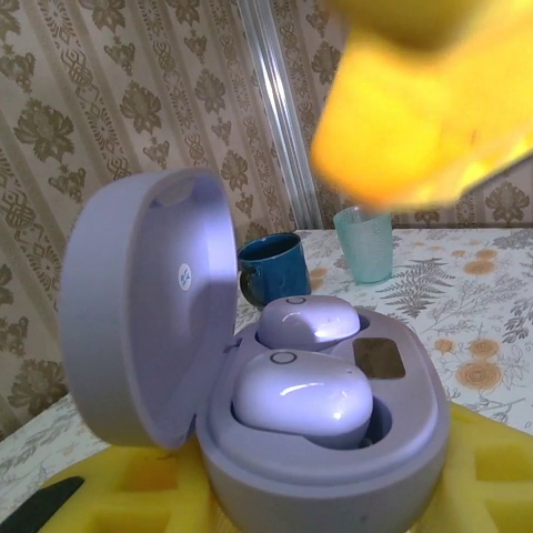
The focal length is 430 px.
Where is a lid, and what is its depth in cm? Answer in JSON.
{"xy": [150, 283], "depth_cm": 6.7}
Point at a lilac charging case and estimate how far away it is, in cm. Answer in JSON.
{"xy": [154, 352], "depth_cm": 6.5}
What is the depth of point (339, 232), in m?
0.589
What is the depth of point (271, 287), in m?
0.566
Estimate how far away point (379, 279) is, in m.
0.603
